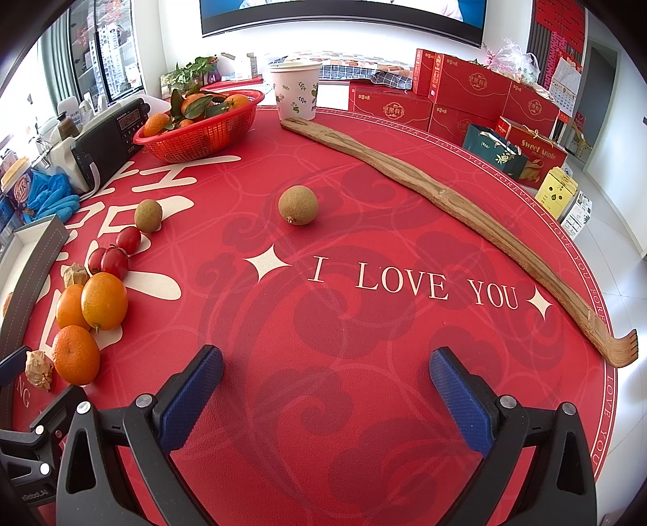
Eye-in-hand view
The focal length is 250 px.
width of the lone longan?
Roughly 0.027 metres.

What's the depth to the long wooden backscratcher?
0.171 metres or so.

Give me the range from the camera to the lone longan.
Looks like 0.150 metres.

Taking depth into account, what's the distance between the lone longan seen at (298,205) and the long wooden backscratcher seen at (457,214)?
0.121 metres

